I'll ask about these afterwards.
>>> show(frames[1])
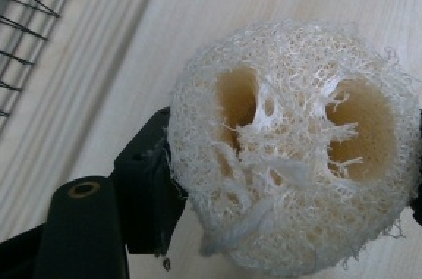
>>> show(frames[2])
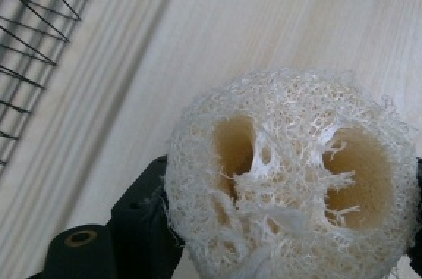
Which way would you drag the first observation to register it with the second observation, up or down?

down

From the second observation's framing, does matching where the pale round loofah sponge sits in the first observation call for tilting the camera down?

yes

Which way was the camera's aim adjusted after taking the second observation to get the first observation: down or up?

down

